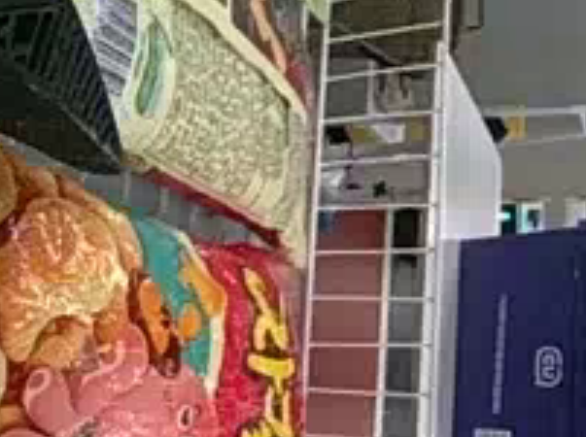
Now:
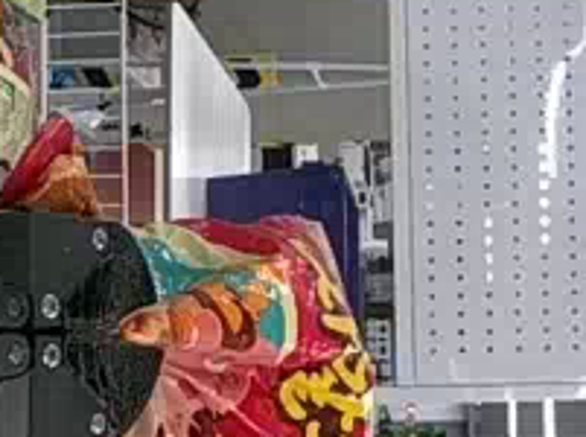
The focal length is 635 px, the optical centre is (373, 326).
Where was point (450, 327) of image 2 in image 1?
out of view
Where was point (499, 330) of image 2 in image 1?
out of view
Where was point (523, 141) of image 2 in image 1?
out of view
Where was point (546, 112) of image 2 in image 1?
out of view
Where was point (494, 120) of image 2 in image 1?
out of view
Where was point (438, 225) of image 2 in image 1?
out of view
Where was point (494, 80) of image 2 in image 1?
out of view
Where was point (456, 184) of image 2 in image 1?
out of view
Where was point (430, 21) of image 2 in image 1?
out of view
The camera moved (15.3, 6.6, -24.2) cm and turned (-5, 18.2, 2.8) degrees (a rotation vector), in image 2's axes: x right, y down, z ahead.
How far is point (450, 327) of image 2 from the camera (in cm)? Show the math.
Same point in image 1: out of view, so can't triangulate
Depth by eye ≈ 56.3 cm
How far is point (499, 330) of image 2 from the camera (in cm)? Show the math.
Same point in image 1: out of view, so can't triangulate
Depth by eye ≈ 56.1 cm
